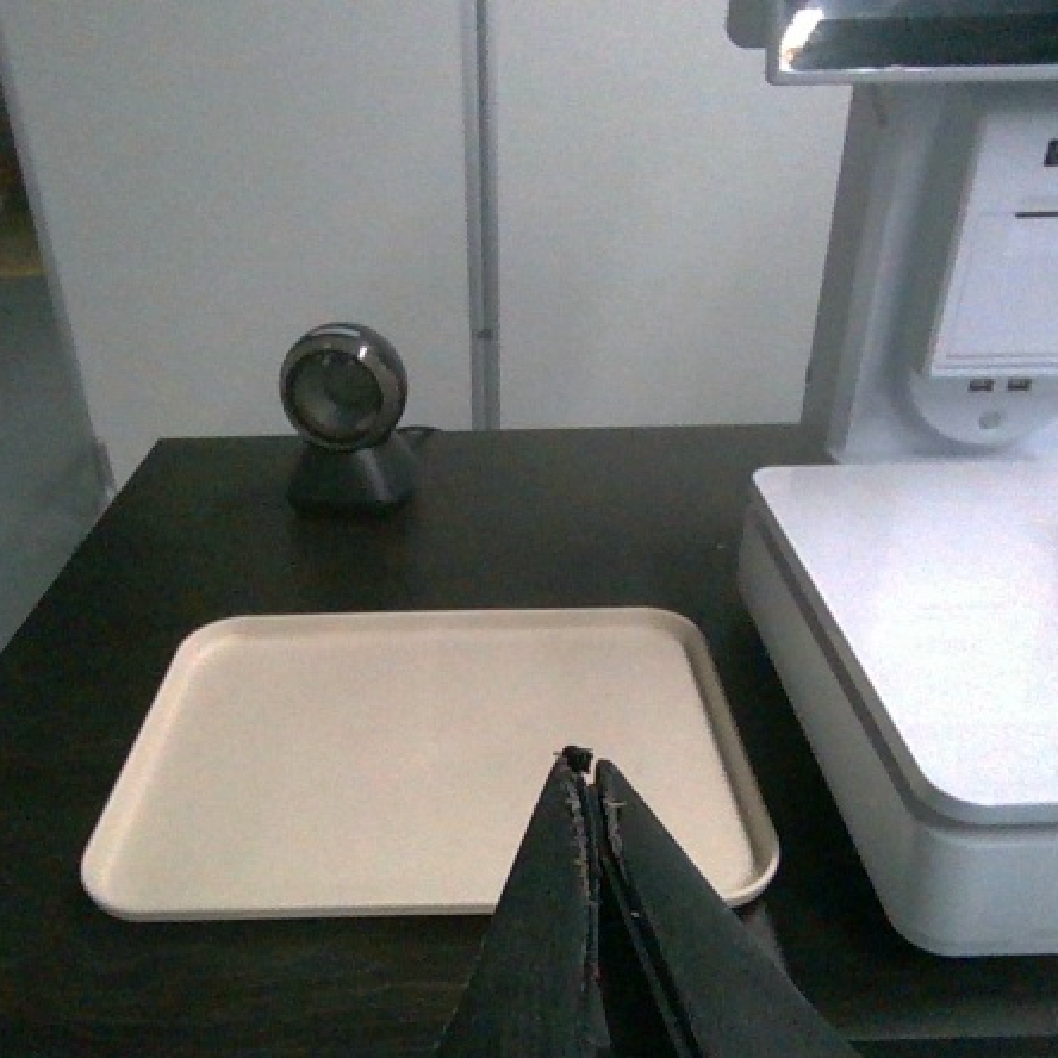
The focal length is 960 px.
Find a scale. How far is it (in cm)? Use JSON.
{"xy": [1021, 299], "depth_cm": 55.1}
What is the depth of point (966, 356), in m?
0.566
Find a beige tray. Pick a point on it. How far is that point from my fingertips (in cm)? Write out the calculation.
Where the fingertips would meet: at (577, 806), depth ≈ 10.0 cm
Beige tray: at (325, 763), depth ≈ 47.9 cm
Forward = object depth - fingertip depth = 47.9 - 10.0 = 37.9 cm
Right of the fingertips ≈ -9.3 cm
Down from the fingertips ≈ 6.4 cm
Straight-line distance = √(forward² + right² + down²) = √(37.9² + (-9.3)² + 6.4²) = 39.5 cm
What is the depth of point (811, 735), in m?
0.454
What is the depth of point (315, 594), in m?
0.619
